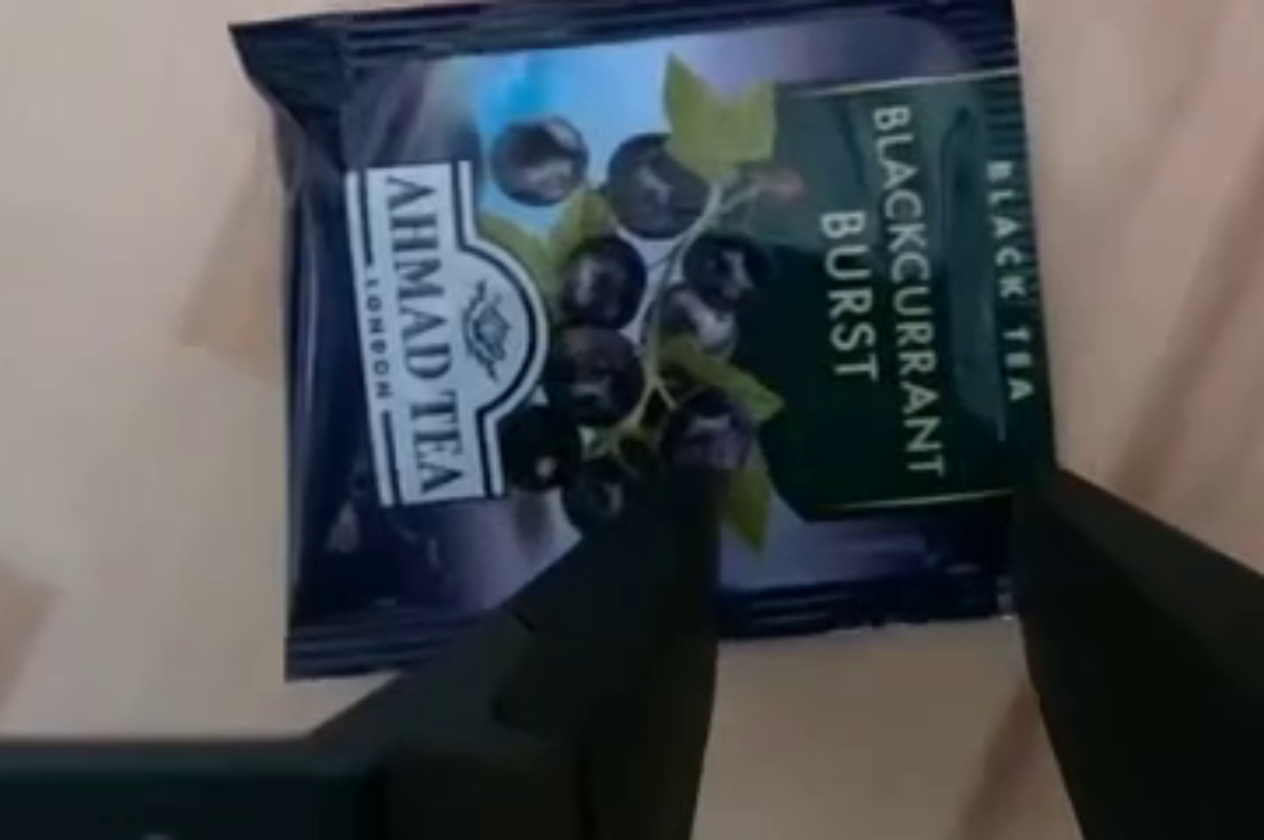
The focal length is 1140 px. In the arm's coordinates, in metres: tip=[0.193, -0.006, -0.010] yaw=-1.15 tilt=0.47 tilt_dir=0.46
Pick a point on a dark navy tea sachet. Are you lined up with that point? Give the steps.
Dark navy tea sachet: at (656, 351)
Where the gripper would land: (873, 522)
Gap right in the image ≈ -0.020 m
Gap up in the image ≈ 0.016 m
Image right, in the arm's axes = (cos(yaw), sin(yaw)) = (cos(-1.15), sin(-1.15)) = (0.408, -0.913)
Image up, in the arm's axes = (-sin(yaw), cos(yaw)) = (0.913, 0.408)
Move = gap right × image right + gap up × image up = -0.020 × (0.408, -0.913) + 0.016 × (0.913, 0.408) = (0.006, 0.025) m
New position = tip + move = (0.193, -0.006) + (0.006, 0.025) = (0.199, 0.019) m
Distance to move = √(0.006² + 0.025²) = 0.026 m
Lined up (within 0.02 m)? 0.026 ≥ 0.02, so no
